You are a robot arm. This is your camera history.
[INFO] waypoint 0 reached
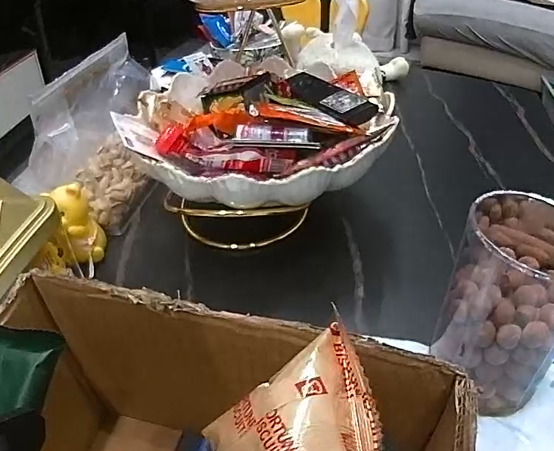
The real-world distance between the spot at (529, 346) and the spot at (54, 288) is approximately 29.2 cm.
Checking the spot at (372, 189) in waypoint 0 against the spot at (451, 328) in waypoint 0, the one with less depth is the spot at (451, 328) in waypoint 0.
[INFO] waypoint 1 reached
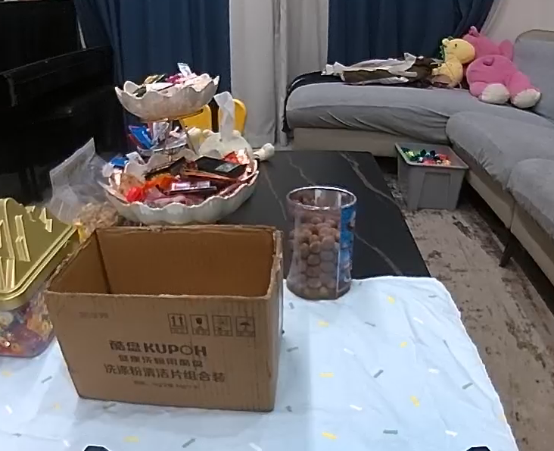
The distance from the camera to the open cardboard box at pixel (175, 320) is 42.3 cm.
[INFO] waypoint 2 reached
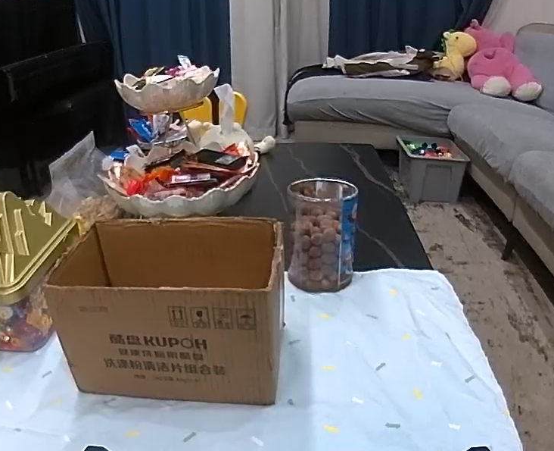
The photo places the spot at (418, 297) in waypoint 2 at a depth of 64.0 cm.
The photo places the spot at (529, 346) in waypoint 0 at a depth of 26.6 cm.
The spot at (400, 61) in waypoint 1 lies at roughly 246.1 cm from the camera.
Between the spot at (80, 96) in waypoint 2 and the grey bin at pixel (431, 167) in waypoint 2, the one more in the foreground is the grey bin at pixel (431, 167) in waypoint 2.
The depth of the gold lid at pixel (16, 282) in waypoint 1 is 53.6 cm.
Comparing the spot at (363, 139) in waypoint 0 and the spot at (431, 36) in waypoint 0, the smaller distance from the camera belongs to the spot at (363, 139) in waypoint 0.
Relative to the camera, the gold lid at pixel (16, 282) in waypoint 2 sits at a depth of 52.8 cm.
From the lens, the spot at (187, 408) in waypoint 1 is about 47.9 cm away.
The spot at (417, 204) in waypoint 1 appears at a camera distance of 195.4 cm.
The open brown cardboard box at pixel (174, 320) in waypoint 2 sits 42.4 cm from the camera.
